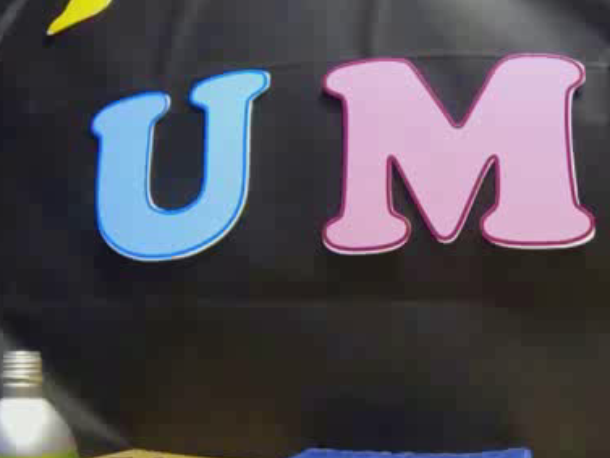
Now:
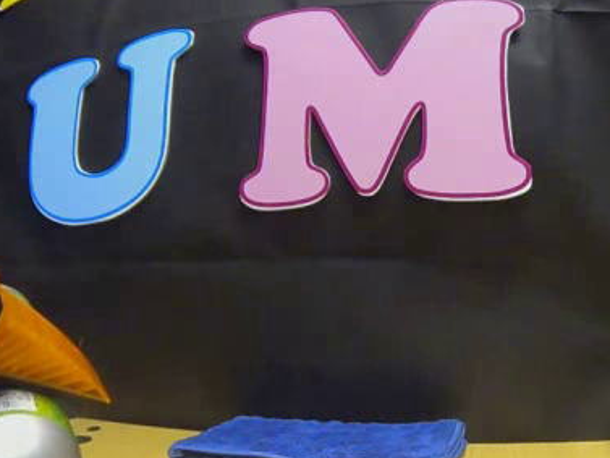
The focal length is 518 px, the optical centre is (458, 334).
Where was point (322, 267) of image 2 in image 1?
[401, 307]
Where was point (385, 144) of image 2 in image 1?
[462, 194]
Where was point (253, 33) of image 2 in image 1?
[331, 79]
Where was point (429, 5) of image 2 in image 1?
[498, 60]
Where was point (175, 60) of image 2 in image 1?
[252, 102]
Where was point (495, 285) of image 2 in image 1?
[562, 323]
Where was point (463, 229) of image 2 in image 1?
[526, 270]
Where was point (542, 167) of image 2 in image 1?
[603, 217]
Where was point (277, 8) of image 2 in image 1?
[352, 56]
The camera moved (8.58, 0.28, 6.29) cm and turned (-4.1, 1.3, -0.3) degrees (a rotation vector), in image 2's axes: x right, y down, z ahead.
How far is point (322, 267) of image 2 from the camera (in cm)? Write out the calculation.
In image 1: (401, 307)
Lens distortion: too large to triangulate
Estimated depth ≈ 68.7 cm
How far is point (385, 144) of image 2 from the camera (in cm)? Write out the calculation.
In image 1: (462, 194)
Lens distortion: too large to triangulate
Estimated depth ≈ 64.0 cm
